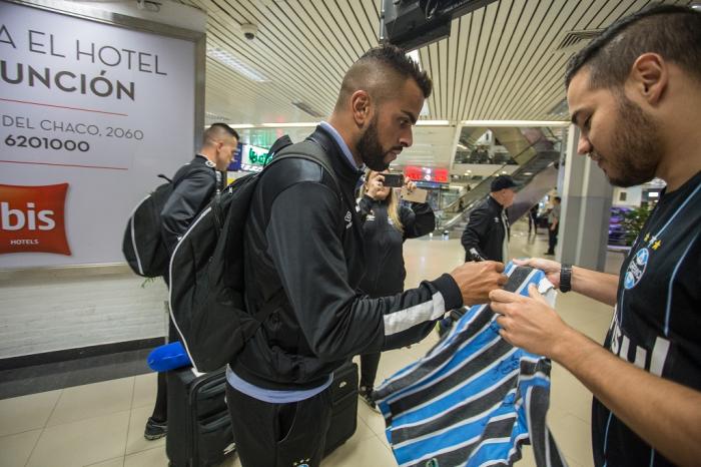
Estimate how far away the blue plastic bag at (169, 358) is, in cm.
190.9
